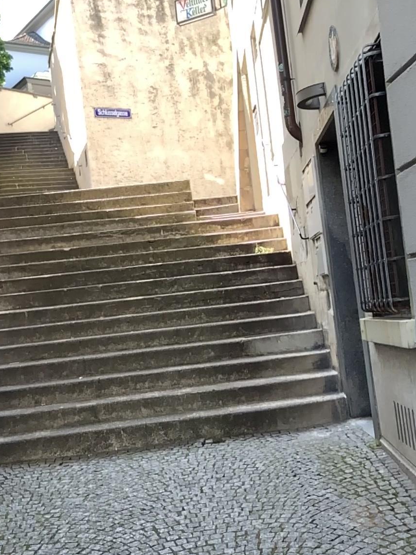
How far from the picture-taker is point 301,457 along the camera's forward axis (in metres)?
4.90

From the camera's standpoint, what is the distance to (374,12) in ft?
12.4

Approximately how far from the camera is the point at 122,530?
3.90m

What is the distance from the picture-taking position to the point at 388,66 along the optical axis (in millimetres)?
3561

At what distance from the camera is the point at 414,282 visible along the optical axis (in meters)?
3.52

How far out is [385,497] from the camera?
12.8 feet

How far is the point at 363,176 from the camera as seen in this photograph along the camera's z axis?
4.19 metres

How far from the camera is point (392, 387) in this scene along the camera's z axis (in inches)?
168

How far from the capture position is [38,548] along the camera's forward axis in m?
3.77
